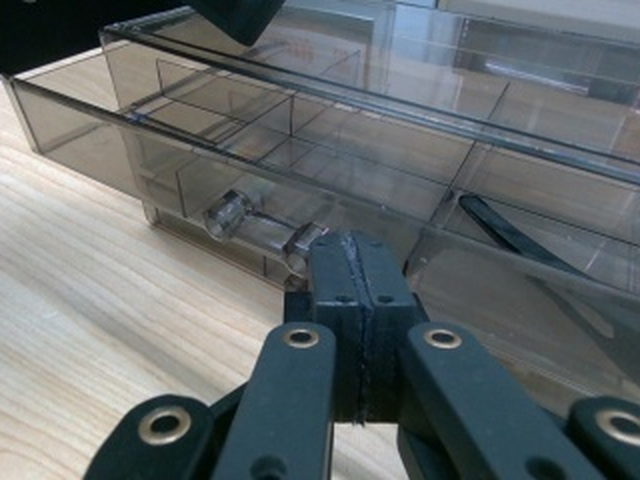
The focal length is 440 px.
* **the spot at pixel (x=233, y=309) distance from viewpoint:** 20.3 cm.
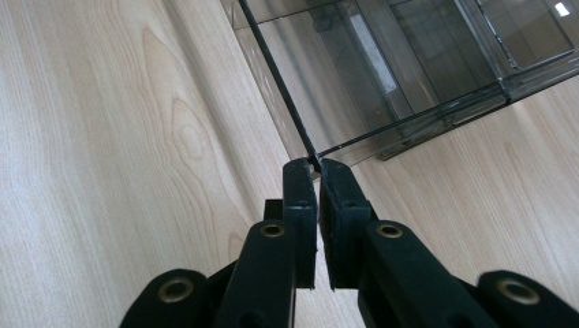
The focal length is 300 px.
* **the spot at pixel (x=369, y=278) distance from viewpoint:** 7.1 cm.
